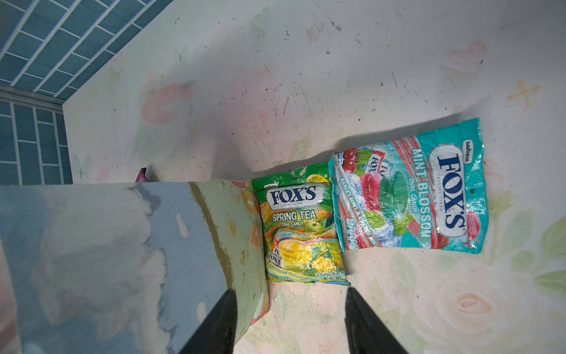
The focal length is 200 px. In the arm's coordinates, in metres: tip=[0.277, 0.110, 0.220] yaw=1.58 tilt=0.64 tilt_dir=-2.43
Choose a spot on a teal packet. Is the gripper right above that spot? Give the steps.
Teal packet: pixel (409, 198)
Where the gripper would land: (346, 228)
Offset right in the picture ~ 0.070 m
Offset up in the picture ~ 0.038 m
Picture right, in the arm's axes = (cos(yaw), sin(yaw)) = (cos(1.58), sin(1.58)) = (-0.009, 1.000)
Picture up, in the arm's axes = (-sin(yaw), cos(yaw)) = (-1.000, -0.009)
Move = offset right * picture right + offset up * picture up = 0.070 * (-0.009, 1.000) + 0.038 * (-1.000, -0.009) = (-0.039, 0.070) m
Target = tip + move = (0.277, 0.110) + (-0.039, 0.070) = (0.238, 0.180) m
Distance to move = sqrt((-0.039)**2 + 0.070**2) = 0.080 m
Lined up (within 0.02 m)? 0.080 >= 0.02, so no
